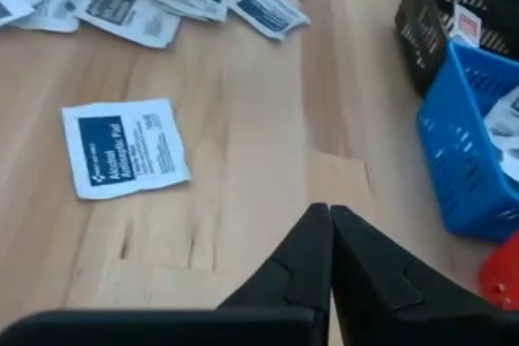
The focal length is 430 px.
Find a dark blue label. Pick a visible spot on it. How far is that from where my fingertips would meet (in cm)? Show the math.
Where the fingertips would meet: pixel (329, 220), depth: about 10.9 cm
Dark blue label: pixel (106, 155), depth: about 19.1 cm
Forward = object depth - fingertip depth = 19.1 - 10.9 = 8.2 cm
Right of the fingertips: about -9.2 cm
Down from the fingertips: about -1.5 cm
Straight-line distance = sqrt(forward^2 + right^2 + down^2) = sqrt(8.2^2 + (-9.2)^2 + (-1.5)^2) = 12.4 cm
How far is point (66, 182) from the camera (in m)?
0.177
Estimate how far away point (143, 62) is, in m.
0.232
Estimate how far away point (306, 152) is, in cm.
23.8
